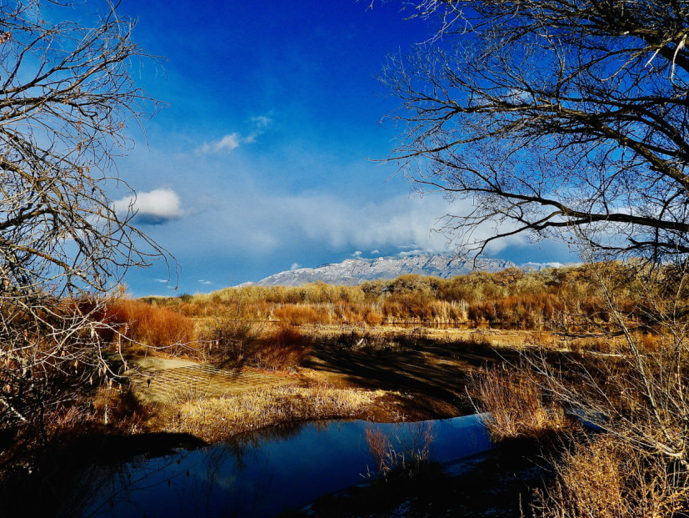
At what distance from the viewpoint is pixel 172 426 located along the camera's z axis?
6.22 metres

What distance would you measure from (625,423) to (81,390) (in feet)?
24.4

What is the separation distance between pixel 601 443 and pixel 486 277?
40.0m

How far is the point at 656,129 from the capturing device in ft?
11.9

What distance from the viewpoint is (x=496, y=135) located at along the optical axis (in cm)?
390

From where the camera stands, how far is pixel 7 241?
89.5 inches

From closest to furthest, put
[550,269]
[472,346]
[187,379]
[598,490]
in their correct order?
[598,490] → [187,379] → [472,346] → [550,269]

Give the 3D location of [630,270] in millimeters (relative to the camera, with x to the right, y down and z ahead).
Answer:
(3568, 146, 4548)

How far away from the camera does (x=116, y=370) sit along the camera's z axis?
8.14m

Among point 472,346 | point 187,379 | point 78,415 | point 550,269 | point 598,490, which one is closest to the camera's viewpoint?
point 598,490

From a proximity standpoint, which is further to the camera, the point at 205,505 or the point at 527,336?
the point at 527,336

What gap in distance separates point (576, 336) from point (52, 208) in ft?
16.6

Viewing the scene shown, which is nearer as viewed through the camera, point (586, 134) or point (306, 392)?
point (586, 134)

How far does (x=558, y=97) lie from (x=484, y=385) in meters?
5.94

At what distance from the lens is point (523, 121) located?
141 inches

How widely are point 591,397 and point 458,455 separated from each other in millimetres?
3138

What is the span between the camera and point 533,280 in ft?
122

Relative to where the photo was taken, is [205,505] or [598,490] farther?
[205,505]

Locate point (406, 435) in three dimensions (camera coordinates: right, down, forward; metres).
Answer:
(1.14, 3.26, 6.74)

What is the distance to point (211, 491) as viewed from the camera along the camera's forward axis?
470 centimetres

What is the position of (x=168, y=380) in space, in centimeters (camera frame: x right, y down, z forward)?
(-390, 270, 803)

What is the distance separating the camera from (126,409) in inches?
246

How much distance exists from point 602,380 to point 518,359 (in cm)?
406
